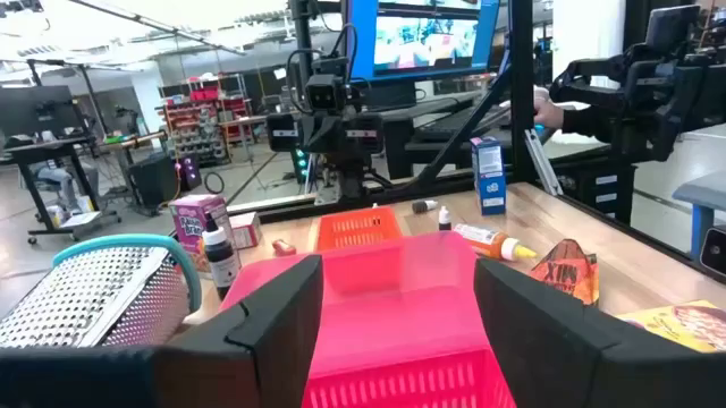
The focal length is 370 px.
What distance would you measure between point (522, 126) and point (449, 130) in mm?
185

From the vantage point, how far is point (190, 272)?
42.6 centimetres

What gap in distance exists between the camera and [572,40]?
267.8 centimetres

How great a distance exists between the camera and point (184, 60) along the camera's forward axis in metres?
3.916

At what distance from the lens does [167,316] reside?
0.387m

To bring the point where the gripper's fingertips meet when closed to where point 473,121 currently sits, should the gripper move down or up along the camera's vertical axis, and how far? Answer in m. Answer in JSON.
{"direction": "up", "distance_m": 0.188}

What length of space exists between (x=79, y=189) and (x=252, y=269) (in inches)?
145.60

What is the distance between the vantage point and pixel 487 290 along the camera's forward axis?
0.097m

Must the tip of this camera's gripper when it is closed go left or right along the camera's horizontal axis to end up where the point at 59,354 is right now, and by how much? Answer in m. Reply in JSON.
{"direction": "left", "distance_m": 0.040}

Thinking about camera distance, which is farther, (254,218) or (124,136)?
(124,136)

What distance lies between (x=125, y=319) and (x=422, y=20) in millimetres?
976

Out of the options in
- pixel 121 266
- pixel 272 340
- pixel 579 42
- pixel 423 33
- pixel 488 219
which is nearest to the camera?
pixel 272 340

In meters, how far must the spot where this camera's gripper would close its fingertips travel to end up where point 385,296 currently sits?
0.310

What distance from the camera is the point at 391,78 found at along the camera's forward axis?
102.0 centimetres

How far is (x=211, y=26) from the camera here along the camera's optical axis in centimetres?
385.5

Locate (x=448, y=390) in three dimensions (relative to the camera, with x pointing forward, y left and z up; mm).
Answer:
(275, -62, -138)

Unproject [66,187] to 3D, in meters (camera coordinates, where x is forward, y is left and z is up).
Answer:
(3.103, 2.561, 0.172)

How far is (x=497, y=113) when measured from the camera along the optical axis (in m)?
0.762

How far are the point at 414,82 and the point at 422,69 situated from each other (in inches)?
1.63

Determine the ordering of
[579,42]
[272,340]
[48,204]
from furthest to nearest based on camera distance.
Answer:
[48,204]
[579,42]
[272,340]

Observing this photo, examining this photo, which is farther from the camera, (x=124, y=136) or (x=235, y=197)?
(x=124, y=136)

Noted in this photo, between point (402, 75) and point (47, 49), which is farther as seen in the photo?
point (47, 49)

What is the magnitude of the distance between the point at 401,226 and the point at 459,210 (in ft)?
0.361

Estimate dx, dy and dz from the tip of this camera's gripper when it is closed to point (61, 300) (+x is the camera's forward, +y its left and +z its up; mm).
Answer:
(178, 251, -55)

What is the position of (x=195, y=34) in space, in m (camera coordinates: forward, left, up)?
(3.840, 1.797, 1.827)

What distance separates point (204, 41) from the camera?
388.0cm

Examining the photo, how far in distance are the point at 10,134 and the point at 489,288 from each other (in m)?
3.864
